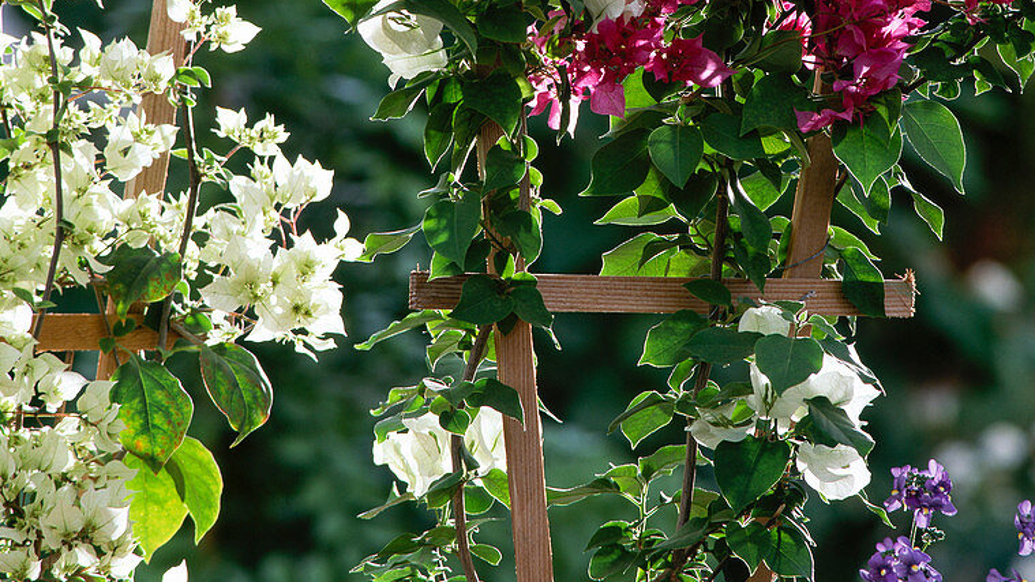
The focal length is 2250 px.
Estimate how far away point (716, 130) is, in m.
1.270
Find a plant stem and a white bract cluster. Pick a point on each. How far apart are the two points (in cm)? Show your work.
Plant stem: at (705, 368), depth ~ 132.3 cm
White bract cluster: at (794, 409), depth ~ 124.6 cm
Gap across the image ~ 4.8 cm
Depth gap = 132.3 - 124.6 = 7.7 cm
Total distance = sqrt(gap across the image**2 + depth gap**2) = sqrt(4.8**2 + 7.7**2) = 9.1 cm
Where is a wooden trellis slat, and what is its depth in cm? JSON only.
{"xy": [158, 40], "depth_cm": 137.3}
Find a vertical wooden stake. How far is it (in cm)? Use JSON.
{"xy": [813, 214], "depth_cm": 132.2}
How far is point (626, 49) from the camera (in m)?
1.254
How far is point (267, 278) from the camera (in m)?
1.307
